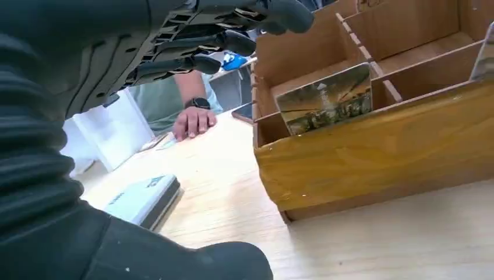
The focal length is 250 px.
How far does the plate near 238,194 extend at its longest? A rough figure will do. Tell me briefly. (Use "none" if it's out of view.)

none

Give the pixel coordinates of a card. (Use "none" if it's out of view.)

325,101

